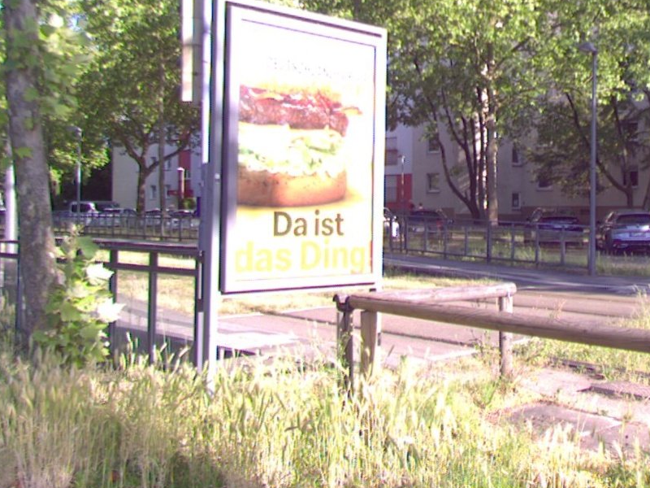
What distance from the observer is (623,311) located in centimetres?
1054

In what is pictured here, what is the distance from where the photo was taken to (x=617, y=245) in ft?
80.1

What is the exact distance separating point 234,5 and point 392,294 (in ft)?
6.98

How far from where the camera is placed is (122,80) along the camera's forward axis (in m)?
36.3

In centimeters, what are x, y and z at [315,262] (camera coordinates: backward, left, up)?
(-600, 5, -12)

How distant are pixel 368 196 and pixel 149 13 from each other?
26.7m

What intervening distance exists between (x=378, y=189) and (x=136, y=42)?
100 ft

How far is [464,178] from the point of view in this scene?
50516 millimetres

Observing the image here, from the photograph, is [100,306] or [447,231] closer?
[100,306]

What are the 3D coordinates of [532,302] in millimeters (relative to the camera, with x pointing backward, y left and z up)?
(-11843, -3077, -876)

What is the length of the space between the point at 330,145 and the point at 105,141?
5406 cm

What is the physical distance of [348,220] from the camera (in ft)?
20.1

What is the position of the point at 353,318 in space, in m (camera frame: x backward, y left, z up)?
(-10.39, -0.39, -0.91)

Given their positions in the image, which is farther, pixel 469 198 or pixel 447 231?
pixel 469 198

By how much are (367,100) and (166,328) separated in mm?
4528

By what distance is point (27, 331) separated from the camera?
8255mm

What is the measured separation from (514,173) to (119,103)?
24724mm

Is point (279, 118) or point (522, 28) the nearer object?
point (279, 118)

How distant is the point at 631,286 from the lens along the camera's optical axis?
45.8ft

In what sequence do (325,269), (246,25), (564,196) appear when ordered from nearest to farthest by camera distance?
(246,25) → (325,269) → (564,196)

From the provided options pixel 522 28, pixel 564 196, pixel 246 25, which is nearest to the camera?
pixel 246 25

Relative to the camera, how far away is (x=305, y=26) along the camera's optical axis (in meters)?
5.82

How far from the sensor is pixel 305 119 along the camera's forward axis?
5912mm
